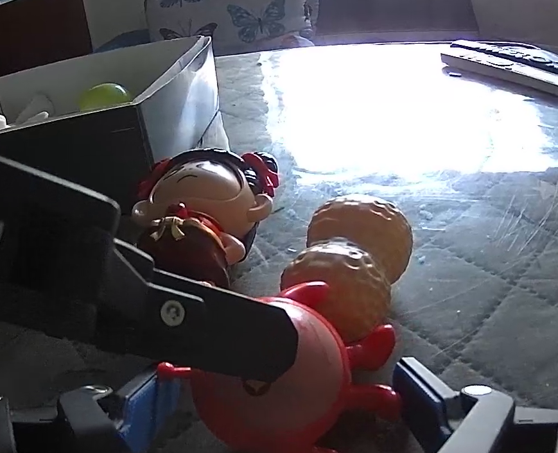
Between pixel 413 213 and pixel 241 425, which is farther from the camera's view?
pixel 413 213

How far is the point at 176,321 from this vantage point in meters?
0.09

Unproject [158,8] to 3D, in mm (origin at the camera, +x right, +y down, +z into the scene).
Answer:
(-446, -811, 1602)

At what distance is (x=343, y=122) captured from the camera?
37.6cm

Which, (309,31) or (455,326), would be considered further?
(309,31)

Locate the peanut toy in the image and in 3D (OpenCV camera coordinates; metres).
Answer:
(350, 269), at (0.025, 0.015, 0.163)

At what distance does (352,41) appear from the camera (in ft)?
5.86

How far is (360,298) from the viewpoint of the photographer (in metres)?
0.16

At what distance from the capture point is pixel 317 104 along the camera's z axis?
0.42m

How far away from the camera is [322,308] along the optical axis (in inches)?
6.16

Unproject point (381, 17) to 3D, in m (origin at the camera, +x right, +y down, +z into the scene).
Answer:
(0.405, -0.836, 1.747)

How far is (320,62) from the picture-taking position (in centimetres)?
55.2

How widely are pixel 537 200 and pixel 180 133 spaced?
0.23 metres

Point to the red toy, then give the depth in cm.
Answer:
[318, 385], 12.4 cm

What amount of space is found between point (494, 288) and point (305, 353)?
4.50 inches

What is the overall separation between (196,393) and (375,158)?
0.752ft

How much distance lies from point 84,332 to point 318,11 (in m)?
1.89

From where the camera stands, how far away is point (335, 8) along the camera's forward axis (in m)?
1.74

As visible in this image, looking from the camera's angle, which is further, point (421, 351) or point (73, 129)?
point (73, 129)
